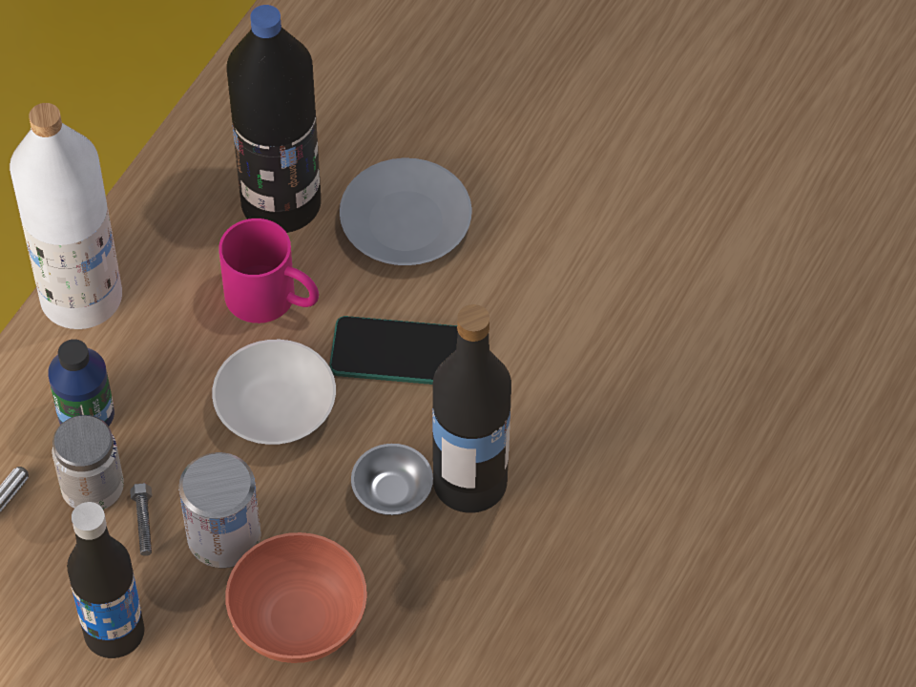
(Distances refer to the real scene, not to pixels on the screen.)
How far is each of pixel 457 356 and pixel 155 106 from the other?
1650 millimetres

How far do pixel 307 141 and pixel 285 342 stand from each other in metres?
0.210

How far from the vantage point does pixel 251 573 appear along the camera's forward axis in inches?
102.70

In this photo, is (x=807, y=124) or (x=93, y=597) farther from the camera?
(x=807, y=124)

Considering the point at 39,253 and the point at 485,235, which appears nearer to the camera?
the point at 39,253

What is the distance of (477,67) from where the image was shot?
2992mm

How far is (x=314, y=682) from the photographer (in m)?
2.574

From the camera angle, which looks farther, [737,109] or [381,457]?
[737,109]

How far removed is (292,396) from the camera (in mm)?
2747

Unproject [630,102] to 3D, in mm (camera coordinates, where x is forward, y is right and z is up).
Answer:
(2965, 193, 270)

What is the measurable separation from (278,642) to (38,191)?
50.2cm

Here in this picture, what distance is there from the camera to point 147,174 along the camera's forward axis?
2.907 metres

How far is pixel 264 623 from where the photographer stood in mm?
2603

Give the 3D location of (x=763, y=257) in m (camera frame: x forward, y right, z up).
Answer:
(2.852, 0.330, 0.093)

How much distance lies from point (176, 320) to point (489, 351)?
456 millimetres

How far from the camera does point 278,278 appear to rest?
2.746 meters

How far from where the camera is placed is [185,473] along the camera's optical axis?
2.573 m
